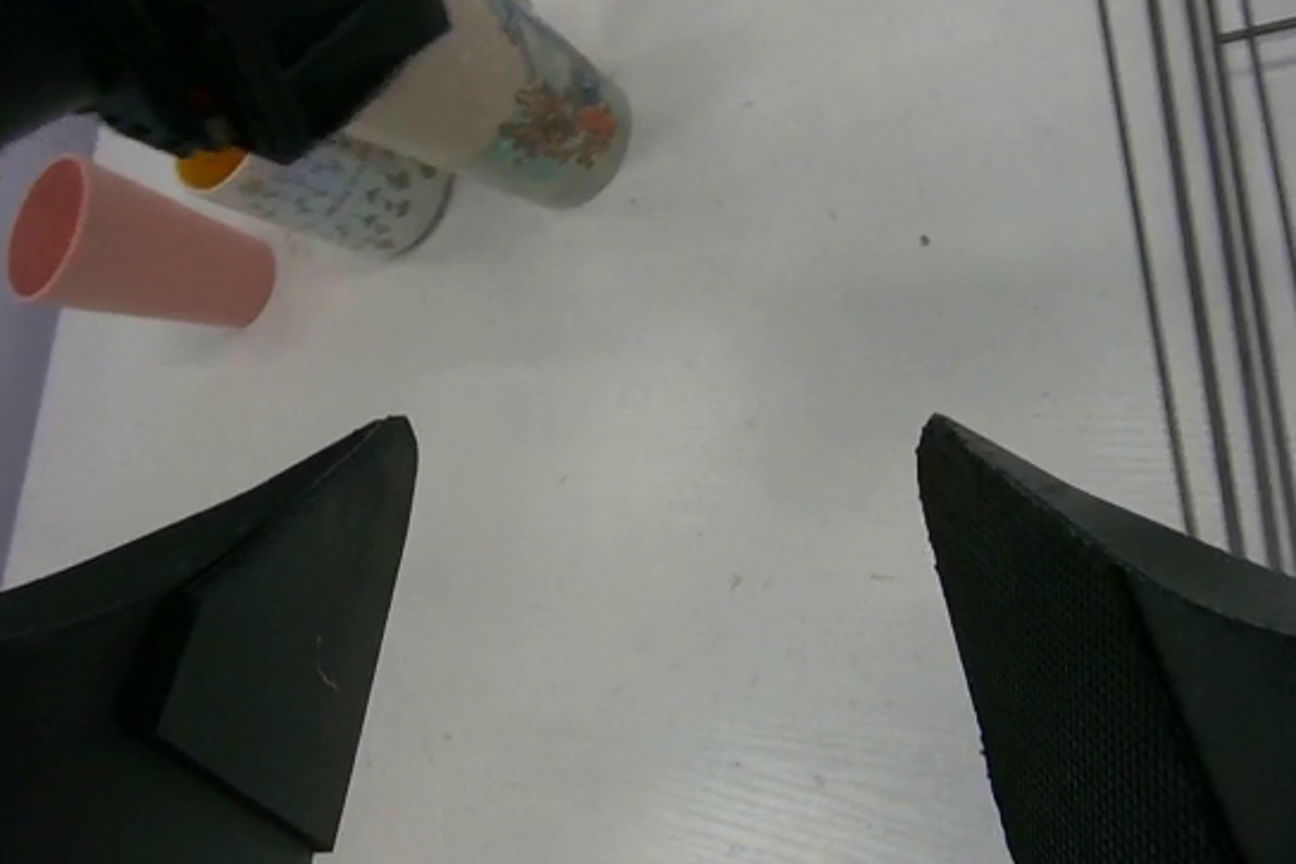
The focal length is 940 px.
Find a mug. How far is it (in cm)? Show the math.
Location: (499, 103)
Opposite edges: (368, 140), (536, 14)
Apparent span = √((536 − 368)² + (140 − 14)²) = 210 px
Physical span ≈ 9.0 cm
Distance from the camera = focal length × physical span / apparent span = 940 × 9.0 / 210 = 40.3 cm
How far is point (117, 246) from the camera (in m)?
0.509
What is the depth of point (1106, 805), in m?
0.085
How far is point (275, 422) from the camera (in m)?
0.569
